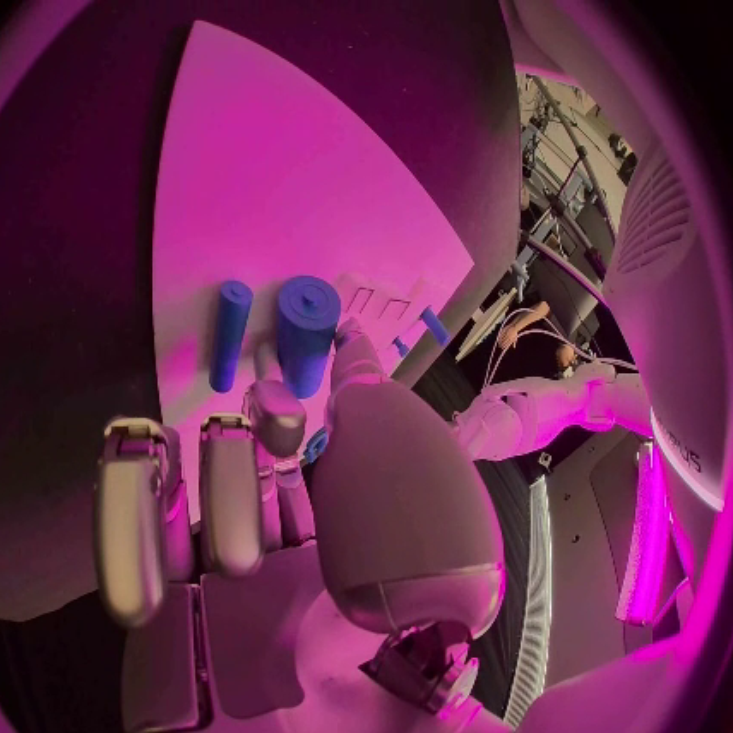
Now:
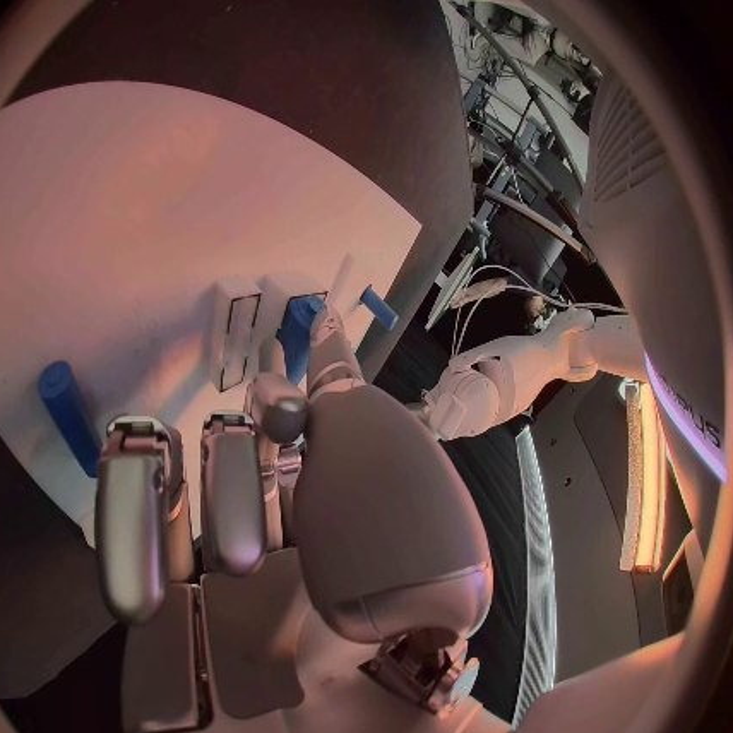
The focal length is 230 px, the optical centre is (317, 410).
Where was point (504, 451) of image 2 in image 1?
[517, 496]
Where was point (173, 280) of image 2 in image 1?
[323, 257]
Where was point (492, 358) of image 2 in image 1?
[519, 394]
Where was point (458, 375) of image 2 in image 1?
[487, 403]
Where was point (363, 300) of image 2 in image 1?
[423, 317]
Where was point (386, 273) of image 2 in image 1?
[440, 299]
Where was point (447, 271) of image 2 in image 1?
[484, 308]
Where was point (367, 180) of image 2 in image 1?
[445, 222]
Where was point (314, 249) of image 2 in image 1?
[402, 266]
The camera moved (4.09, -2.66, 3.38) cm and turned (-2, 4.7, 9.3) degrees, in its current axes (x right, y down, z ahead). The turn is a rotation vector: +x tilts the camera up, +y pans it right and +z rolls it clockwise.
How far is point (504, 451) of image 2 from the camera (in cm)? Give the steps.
Match in image 1: (517, 496)
Lens distortion: too large to triangulate
Depth ≈ 207.0 cm
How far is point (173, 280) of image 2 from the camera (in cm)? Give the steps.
Match in image 1: (323, 257)
Lens distortion: too large to triangulate
Depth ≈ 7.7 cm
